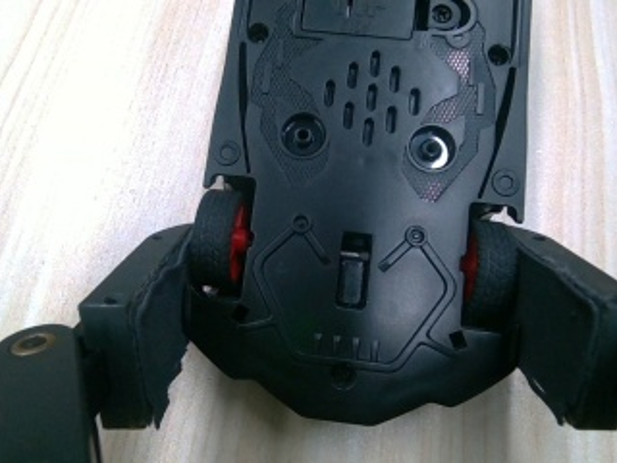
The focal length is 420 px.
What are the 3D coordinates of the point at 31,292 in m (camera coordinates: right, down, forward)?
(-0.072, 0.016, 0.108)

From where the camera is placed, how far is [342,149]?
8.4cm

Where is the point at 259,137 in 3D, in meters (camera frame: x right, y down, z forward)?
(-0.010, -0.019, 0.087)

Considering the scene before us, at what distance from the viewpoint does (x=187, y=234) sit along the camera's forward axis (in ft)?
0.286

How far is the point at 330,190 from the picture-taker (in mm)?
84

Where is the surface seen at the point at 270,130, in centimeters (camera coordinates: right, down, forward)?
(-0.8, -2.1, 8.7)

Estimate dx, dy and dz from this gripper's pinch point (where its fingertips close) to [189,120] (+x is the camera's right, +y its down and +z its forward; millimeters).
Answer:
(-45, -41, 13)

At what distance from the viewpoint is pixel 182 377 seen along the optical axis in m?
0.100

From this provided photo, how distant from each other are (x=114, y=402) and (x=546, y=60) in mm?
151

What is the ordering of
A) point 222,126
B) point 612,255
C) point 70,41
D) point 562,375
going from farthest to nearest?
point 70,41 → point 612,255 → point 222,126 → point 562,375

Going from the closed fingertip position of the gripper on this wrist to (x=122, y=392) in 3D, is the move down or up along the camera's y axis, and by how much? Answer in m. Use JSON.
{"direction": "down", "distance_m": 0.018}

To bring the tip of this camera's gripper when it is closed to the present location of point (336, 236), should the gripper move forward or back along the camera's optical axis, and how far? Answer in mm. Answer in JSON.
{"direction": "back", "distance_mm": 31}

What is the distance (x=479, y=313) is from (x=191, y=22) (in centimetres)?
12.7

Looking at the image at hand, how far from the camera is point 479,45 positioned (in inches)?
3.41

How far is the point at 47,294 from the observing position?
10.8 centimetres

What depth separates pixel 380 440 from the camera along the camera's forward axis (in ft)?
0.313

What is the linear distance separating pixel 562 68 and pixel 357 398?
122 millimetres

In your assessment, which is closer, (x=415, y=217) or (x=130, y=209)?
(x=415, y=217)

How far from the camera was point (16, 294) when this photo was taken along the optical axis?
108 mm

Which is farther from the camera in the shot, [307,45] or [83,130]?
[83,130]

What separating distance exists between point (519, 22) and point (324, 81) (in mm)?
44

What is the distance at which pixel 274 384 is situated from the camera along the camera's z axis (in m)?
0.083

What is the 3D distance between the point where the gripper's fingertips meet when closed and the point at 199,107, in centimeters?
6.4

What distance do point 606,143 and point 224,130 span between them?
0.111 meters

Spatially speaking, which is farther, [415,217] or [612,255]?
[612,255]

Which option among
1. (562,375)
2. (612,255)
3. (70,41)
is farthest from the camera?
(70,41)

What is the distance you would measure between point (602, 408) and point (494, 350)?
1.9cm
